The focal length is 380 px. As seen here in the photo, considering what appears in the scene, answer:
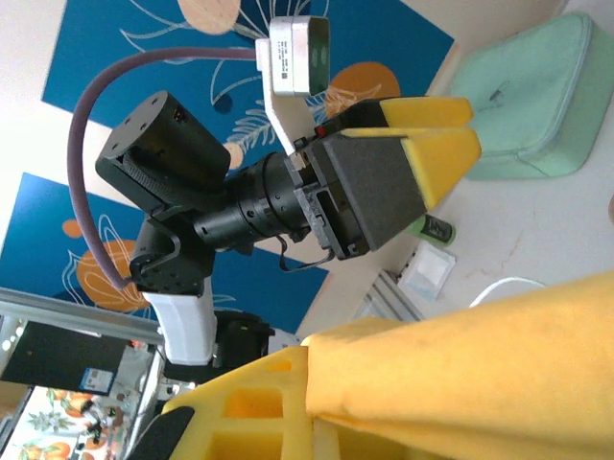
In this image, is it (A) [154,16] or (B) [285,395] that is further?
(A) [154,16]

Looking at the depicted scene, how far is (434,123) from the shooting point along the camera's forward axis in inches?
10.49

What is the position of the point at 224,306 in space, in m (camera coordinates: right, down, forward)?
(-0.179, 0.168, 0.832)

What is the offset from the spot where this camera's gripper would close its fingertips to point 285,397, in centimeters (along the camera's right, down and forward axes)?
(-0.5, -0.3, -2.6)

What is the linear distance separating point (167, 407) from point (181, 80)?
0.66 meters

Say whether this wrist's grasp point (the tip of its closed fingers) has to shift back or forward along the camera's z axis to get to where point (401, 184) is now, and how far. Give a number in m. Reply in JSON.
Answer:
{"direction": "forward", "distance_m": 0.075}

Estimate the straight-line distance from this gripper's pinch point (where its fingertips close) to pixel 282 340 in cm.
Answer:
45.1

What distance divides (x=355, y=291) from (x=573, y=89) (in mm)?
579

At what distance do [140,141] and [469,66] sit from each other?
69.9cm

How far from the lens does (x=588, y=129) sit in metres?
0.54

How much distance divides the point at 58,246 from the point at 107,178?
1.816ft

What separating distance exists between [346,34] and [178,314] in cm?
56.1

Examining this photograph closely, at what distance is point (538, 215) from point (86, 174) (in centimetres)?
75.6

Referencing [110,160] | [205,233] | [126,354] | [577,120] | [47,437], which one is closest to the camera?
[110,160]

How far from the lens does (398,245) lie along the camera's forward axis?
0.89m

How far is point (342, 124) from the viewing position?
0.26 metres

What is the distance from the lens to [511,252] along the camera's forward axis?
61.7 centimetres

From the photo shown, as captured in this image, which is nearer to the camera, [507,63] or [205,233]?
[205,233]

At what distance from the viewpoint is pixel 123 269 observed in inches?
28.93

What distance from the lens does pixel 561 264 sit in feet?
1.77

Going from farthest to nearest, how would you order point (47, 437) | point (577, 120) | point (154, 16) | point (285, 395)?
point (47, 437) > point (154, 16) > point (577, 120) > point (285, 395)

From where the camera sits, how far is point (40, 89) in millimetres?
583

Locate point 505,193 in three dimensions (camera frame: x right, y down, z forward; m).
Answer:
(0.355, -0.066, 0.666)

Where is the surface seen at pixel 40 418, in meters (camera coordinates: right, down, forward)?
(-2.264, 1.614, 3.198)

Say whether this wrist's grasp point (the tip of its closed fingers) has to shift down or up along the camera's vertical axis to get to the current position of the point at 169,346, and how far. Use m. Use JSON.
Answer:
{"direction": "down", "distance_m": 0.097}

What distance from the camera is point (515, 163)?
58.7cm

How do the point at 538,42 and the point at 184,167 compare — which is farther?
the point at 538,42
